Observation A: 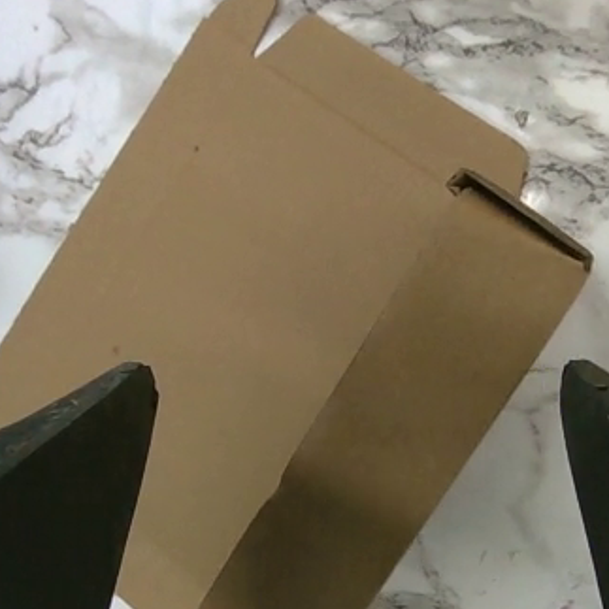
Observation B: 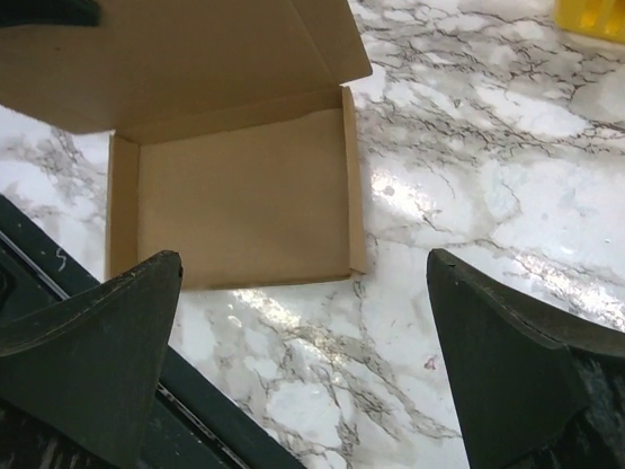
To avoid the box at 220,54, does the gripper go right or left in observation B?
right
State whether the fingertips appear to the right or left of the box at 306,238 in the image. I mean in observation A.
right
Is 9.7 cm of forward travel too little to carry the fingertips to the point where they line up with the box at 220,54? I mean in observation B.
Yes
